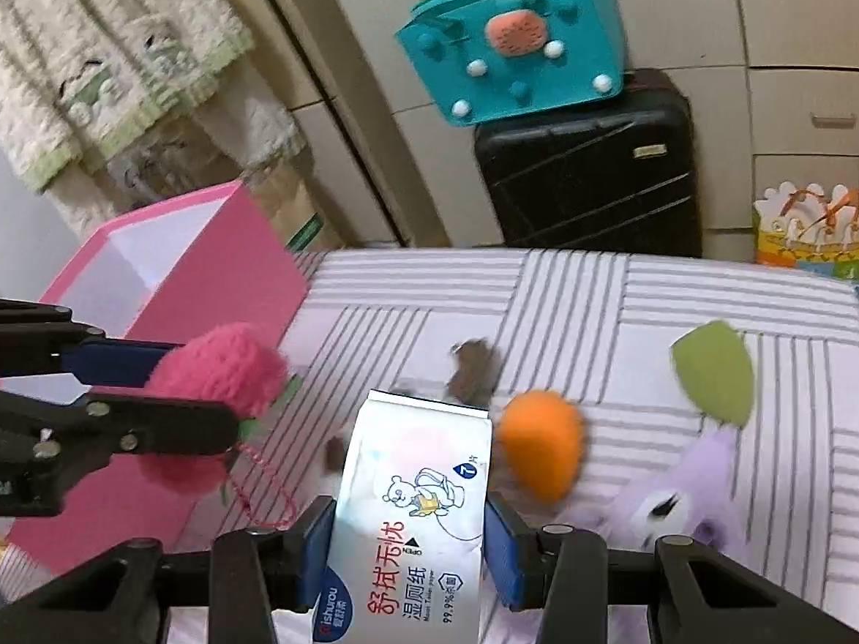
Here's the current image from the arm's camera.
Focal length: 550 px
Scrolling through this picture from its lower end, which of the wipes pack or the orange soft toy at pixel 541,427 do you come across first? the wipes pack
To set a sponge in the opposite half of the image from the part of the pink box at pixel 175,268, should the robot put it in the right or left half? right
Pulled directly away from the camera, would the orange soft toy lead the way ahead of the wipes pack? yes
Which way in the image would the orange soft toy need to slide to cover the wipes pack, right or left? left
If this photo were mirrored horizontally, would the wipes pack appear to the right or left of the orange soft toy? right
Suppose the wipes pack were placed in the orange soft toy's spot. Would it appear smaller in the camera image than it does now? yes
